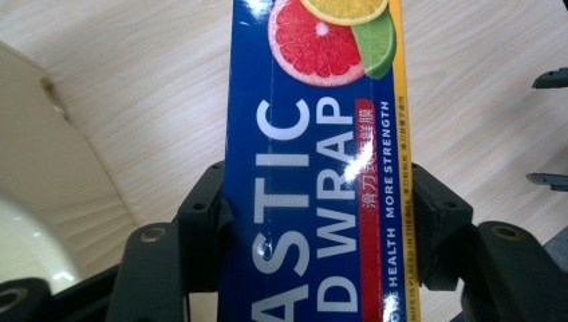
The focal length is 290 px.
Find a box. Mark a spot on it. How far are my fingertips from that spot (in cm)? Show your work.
Where the fingertips would meet: at (308, 180), depth ≈ 11.4 cm
Box: at (320, 256), depth ≈ 7.9 cm
Forward = object depth - fingertip depth = 7.9 - 11.4 = -3.5 cm
Right of the fingertips ≈ 0.0 cm
Down from the fingertips ≈ 1.8 cm
Distance = √(forward² + right² + down²) = √((-3.5)² + 0.0² + 1.8²) = 3.9 cm
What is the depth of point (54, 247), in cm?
12.9
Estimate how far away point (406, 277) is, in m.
0.08
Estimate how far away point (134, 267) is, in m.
0.06
